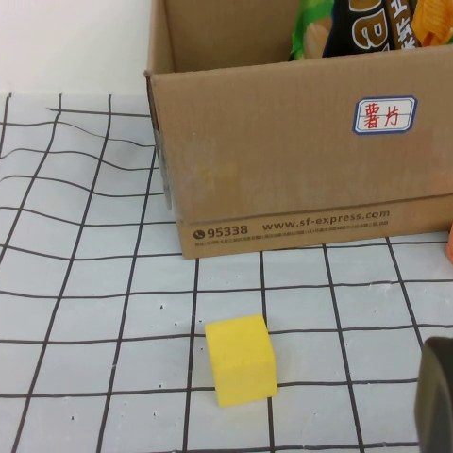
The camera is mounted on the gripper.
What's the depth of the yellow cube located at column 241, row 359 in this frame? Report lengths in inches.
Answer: Around 12.7 in.
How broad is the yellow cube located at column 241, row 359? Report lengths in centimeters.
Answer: Around 3.6 cm.
